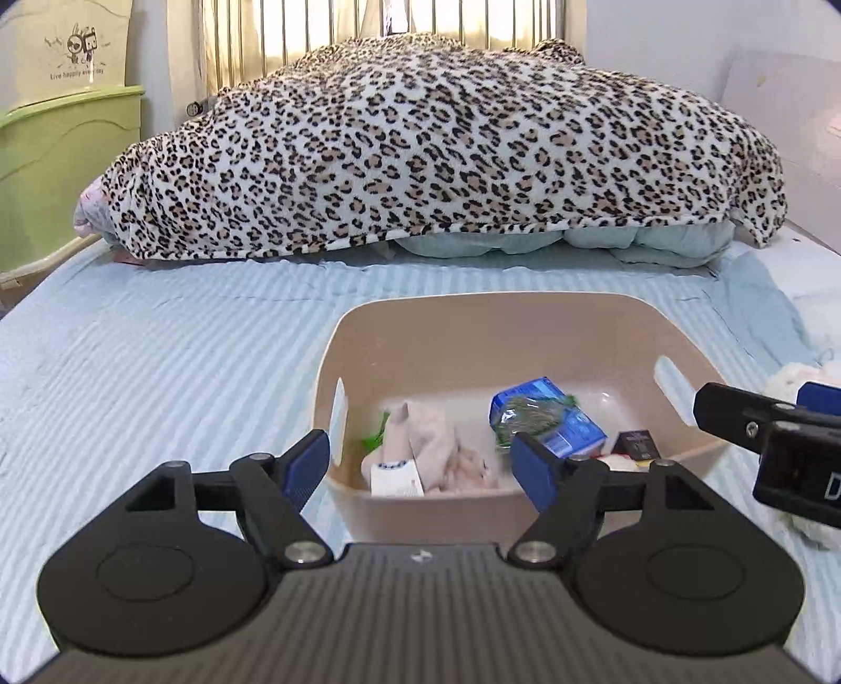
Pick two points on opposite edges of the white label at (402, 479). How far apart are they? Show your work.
Real size: about 3.4 cm
Endpoints: (370, 484), (420, 477)
Size in the image = sqrt((420 - 370)^2 + (484 - 477)^2) = 50 px
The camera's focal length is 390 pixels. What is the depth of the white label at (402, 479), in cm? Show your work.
Depth = focal length * real size / size in the image = 390 * 3.4 / 50 = 26.5 cm
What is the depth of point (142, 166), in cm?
60.2
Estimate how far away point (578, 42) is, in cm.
95.6
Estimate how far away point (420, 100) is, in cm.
52.6
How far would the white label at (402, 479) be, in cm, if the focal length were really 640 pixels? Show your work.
Depth = focal length * real size / size in the image = 640 * 3.4 / 50 = 43.5 cm
